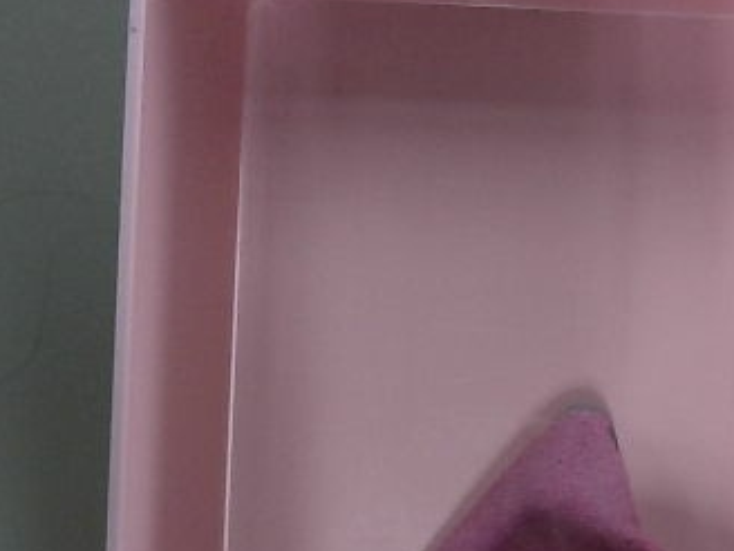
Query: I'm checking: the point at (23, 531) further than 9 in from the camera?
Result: Yes
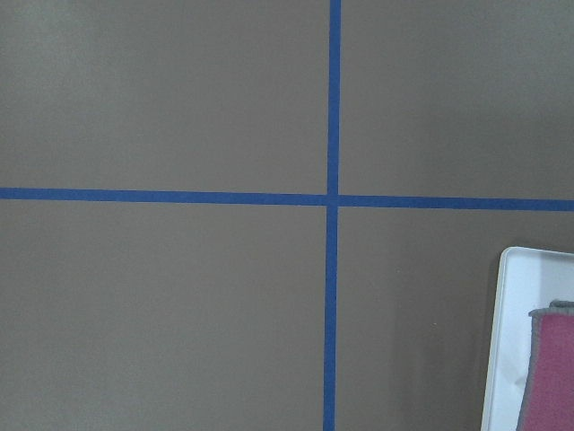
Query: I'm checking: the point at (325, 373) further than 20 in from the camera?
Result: No
